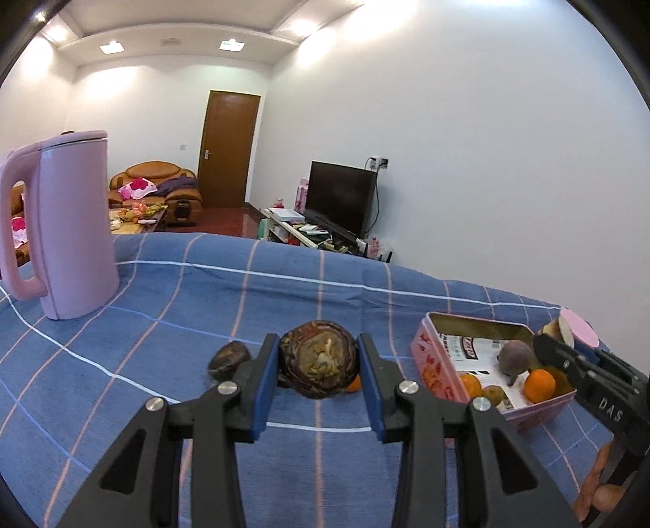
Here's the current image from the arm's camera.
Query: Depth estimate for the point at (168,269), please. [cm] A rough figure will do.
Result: 29 cm
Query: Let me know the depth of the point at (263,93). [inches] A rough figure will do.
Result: 133 in
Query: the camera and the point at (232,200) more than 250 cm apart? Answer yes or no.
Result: yes
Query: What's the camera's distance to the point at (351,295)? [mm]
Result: 297 mm
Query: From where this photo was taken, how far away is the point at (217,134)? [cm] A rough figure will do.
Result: 337 cm
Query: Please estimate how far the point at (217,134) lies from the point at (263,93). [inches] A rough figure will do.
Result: 44 in
